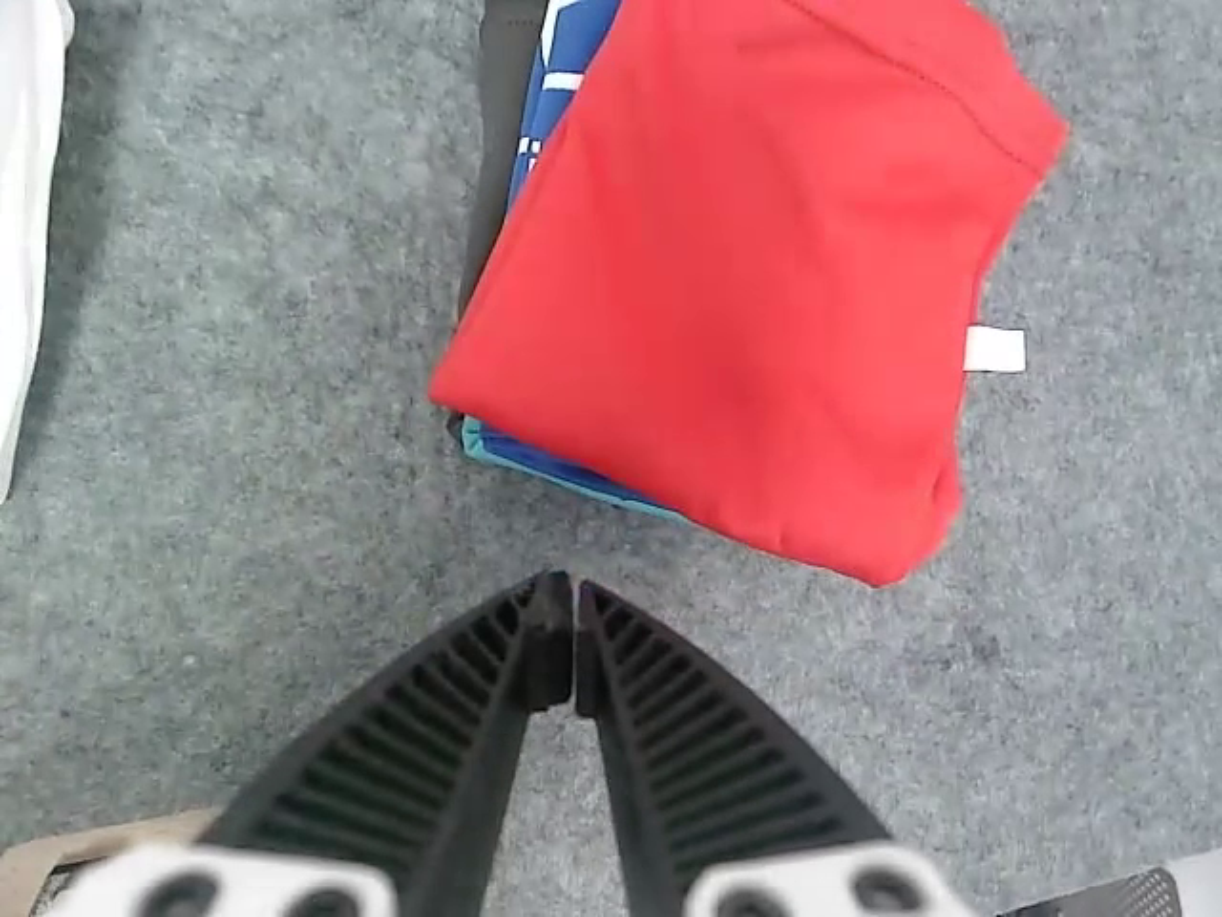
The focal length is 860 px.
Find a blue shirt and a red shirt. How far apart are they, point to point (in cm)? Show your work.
Blue shirt: pixel (558, 106), depth ≈ 25.5 cm
Red shirt: pixel (764, 289), depth ≈ 24.3 cm
Difference across the image ≈ 8.2 cm
Depth difference = 25.5 - 24.3 = 1.2 cm
Straight-line distance = √(difference across the image² + depth difference²) = √(8.2² + 1.2²) = 8.3 cm
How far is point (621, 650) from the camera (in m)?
0.118
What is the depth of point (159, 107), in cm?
25.6
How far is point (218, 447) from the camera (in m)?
0.256
